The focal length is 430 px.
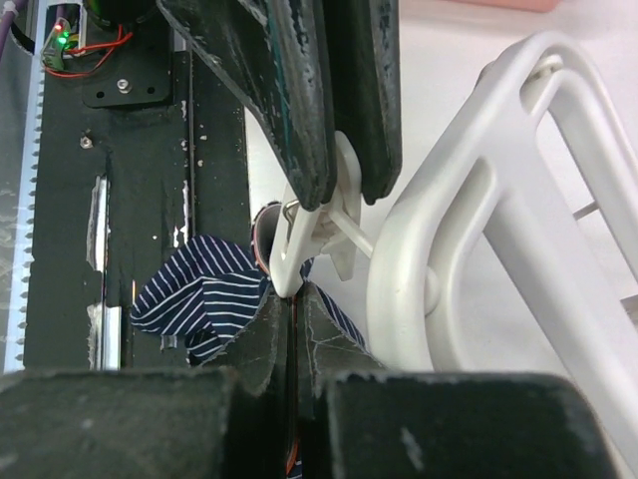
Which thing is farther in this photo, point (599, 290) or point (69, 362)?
point (69, 362)

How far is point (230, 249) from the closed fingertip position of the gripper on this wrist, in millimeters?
158

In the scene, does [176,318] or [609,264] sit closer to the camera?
[176,318]

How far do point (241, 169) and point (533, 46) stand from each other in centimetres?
23.7

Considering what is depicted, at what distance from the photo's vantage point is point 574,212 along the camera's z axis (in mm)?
322

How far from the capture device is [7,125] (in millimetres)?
325

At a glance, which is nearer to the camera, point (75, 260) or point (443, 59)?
point (75, 260)

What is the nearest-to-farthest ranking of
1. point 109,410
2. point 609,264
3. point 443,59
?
point 109,410 → point 609,264 → point 443,59

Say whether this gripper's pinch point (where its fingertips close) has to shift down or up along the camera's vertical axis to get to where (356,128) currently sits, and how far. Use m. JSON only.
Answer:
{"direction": "up", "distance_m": 0.039}

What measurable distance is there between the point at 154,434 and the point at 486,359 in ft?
0.980

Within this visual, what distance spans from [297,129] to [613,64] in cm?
38.7

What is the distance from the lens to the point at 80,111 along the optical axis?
0.330 m

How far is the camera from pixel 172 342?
28.9 centimetres

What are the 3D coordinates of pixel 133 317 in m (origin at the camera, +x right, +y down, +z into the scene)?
(-0.127, 0.053, 0.287)

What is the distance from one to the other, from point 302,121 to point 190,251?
9.18 inches

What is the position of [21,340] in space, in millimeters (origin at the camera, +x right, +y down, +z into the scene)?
(-204, 69, 283)

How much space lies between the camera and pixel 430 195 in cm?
9.6

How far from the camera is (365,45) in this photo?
0.077m

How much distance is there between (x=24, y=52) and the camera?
343 mm

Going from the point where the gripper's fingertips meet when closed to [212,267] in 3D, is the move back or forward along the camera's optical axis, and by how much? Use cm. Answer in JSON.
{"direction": "forward", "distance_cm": 14.1}

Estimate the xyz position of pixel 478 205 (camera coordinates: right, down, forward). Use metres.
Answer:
(0.038, -0.008, 0.104)

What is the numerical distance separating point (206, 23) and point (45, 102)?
0.299 meters

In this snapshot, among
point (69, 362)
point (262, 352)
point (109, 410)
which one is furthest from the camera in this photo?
point (69, 362)

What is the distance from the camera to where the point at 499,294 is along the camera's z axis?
12.04 inches

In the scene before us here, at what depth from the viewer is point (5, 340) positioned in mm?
283

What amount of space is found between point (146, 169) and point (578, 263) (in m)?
0.289

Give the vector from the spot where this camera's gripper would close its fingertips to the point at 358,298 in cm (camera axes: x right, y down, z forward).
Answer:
(3.6, 2.3, 14.9)
